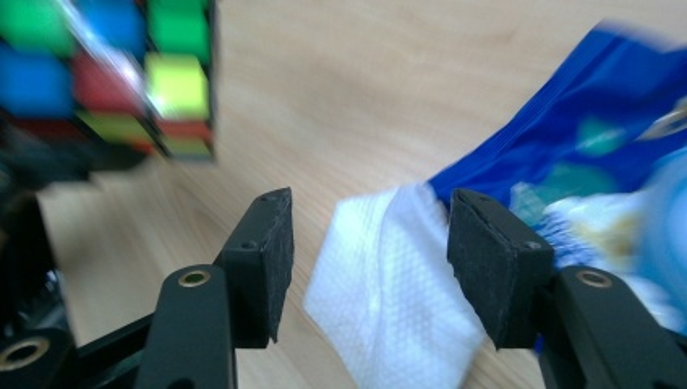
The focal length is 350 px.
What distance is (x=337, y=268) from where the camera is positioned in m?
0.19

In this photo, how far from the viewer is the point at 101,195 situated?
1.099 ft

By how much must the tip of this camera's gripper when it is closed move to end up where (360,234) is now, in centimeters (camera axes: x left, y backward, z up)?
(-0.1, -8.1, -1.5)

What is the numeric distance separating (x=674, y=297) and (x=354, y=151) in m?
0.17

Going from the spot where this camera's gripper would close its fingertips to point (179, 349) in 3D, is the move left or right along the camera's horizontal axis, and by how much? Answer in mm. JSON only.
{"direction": "left", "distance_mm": 32}

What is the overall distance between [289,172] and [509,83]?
150 millimetres

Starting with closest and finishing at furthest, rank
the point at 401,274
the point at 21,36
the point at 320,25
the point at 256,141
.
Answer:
the point at 21,36 < the point at 401,274 < the point at 256,141 < the point at 320,25

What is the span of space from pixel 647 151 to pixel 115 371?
0.605 ft

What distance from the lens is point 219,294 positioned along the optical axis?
0.203ft

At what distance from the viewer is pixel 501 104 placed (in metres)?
0.20

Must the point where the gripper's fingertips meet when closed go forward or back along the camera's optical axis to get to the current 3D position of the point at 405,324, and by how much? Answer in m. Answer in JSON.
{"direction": "forward", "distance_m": 0.040}

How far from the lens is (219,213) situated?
0.838ft

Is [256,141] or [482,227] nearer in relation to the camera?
[482,227]

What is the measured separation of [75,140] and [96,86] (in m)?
0.02

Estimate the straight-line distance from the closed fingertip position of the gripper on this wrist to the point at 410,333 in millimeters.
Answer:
69

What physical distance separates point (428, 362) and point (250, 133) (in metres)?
0.21

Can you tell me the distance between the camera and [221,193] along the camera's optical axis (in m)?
0.27

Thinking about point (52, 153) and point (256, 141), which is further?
point (256, 141)

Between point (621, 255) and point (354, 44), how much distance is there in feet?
0.77

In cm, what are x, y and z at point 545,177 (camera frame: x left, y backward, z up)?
(-8.6, -14.9, 0.7)

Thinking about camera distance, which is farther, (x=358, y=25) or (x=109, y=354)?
(x=358, y=25)

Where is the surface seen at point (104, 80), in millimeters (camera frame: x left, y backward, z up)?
(74, -109, 35)

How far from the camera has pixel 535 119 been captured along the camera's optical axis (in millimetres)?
158

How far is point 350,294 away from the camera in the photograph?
185mm

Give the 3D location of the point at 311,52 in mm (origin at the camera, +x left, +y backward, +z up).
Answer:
(26, -303, 122)

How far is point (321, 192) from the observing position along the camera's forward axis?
0.23 m

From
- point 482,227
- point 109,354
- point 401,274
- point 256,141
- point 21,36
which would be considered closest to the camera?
point 109,354
